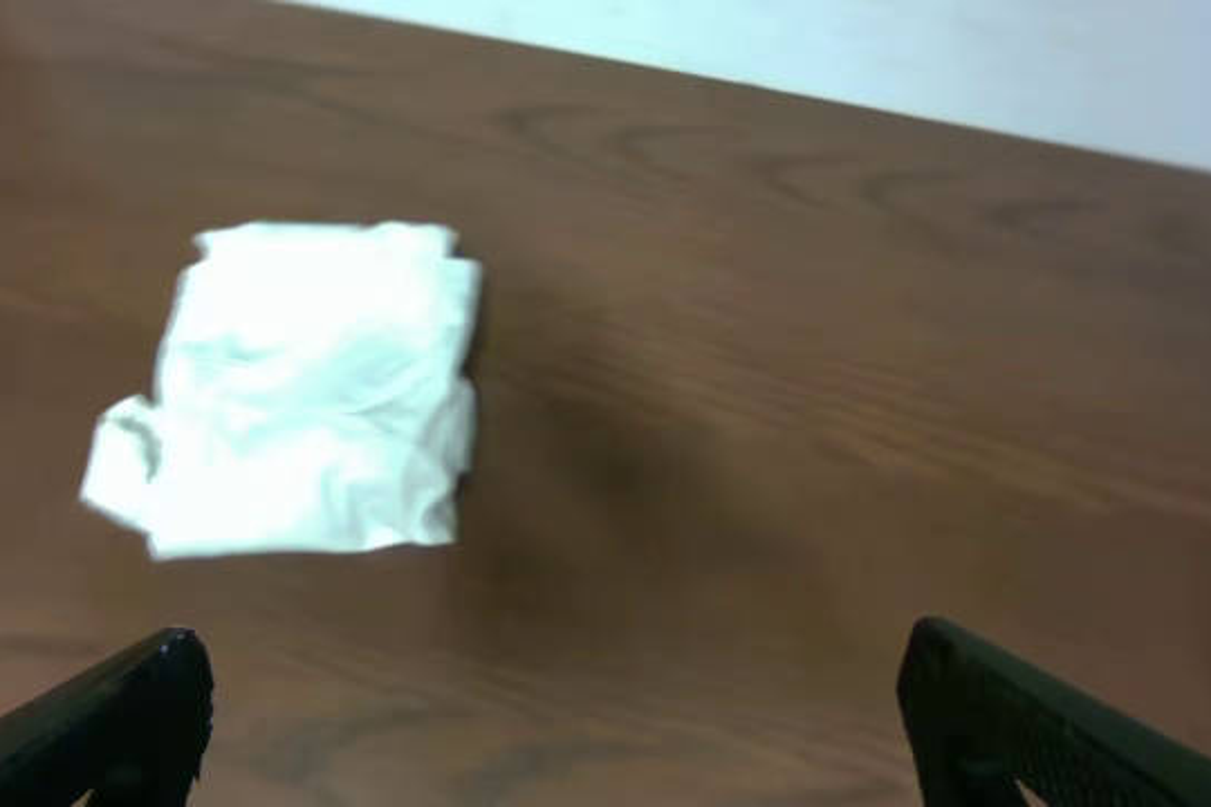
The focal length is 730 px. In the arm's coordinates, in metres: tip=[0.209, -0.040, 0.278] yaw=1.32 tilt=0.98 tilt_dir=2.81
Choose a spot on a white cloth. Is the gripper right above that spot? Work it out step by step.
White cloth: at (294, 451)
Spot straight below the gripper: (467, 777)
Error right in the picture ≈ -0.095 m
Error up in the picture ≈ 0.141 m
Picture right, in the arm's axes = (cos(yaw), sin(yaw)) = (cos(1.32), sin(1.32)) = (0.248, 0.969)
Picture up, in the arm's axes = (-sin(yaw), cos(yaw)) = (-0.969, 0.248)
Move = error right · picture right + error up · picture up = -0.095 · (0.248, 0.969) + 0.141 · (-0.969, 0.248) = (-0.160, -0.057) m
Target = tip + move = (0.209, -0.040) + (-0.160, -0.057) = (0.049, -0.097) m
Length of the move = √((-0.160)² + (-0.057)²) = 0.170 m
Lined up (within 0.02 m)? 0.170 ≥ 0.02, so no
